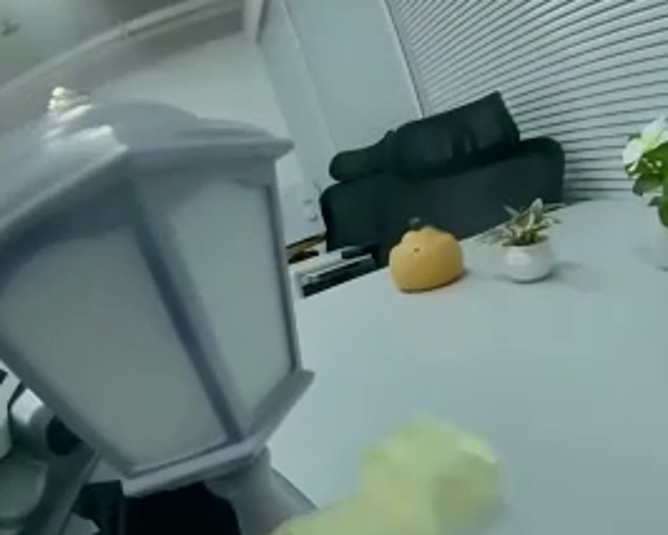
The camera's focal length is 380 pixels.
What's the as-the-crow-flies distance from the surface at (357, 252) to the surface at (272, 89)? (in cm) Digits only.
298.1

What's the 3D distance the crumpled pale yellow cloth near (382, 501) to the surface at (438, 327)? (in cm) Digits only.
29.4

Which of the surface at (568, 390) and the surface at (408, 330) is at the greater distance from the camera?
surface at (408, 330)

